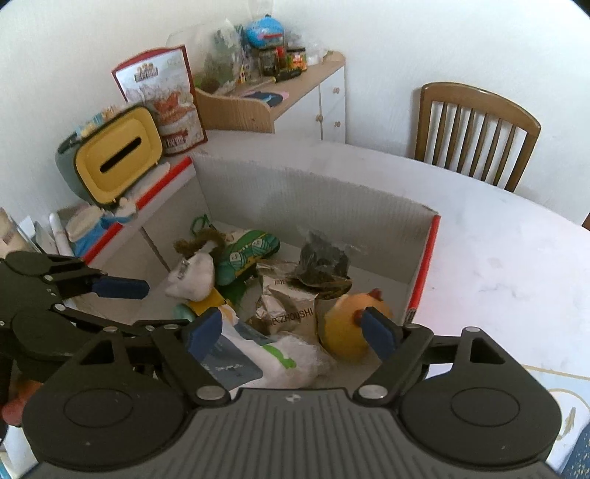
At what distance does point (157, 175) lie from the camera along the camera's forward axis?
1.551ft

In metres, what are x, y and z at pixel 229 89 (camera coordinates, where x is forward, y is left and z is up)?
(0.668, 0.173, 0.436)

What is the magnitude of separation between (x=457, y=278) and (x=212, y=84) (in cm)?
71.6

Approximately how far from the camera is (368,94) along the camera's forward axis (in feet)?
3.096

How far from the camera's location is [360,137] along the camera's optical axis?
1109mm

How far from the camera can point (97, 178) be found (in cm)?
38.0

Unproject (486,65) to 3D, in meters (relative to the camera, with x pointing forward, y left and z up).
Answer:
(0.625, -0.678, 0.633)

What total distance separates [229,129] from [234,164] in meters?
0.356

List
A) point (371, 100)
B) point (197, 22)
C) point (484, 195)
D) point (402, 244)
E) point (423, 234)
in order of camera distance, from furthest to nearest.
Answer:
point (371, 100) > point (197, 22) > point (484, 195) > point (402, 244) > point (423, 234)

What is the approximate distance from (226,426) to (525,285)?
378 millimetres

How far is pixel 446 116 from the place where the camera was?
2.543 feet

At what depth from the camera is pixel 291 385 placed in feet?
0.549

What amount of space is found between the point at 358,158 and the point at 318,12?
78.2 cm

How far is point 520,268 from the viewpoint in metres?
0.274

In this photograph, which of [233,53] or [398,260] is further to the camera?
[233,53]

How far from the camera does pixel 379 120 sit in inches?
39.69

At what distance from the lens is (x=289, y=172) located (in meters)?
0.258

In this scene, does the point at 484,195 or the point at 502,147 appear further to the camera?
the point at 502,147

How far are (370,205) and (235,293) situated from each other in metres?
0.164

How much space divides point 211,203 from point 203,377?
31.0cm

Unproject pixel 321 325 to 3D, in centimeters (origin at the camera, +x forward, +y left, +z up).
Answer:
(22.0, -2.4, -6.5)

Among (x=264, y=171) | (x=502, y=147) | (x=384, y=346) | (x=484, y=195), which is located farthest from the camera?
(x=502, y=147)

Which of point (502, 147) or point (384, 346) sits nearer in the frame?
point (384, 346)
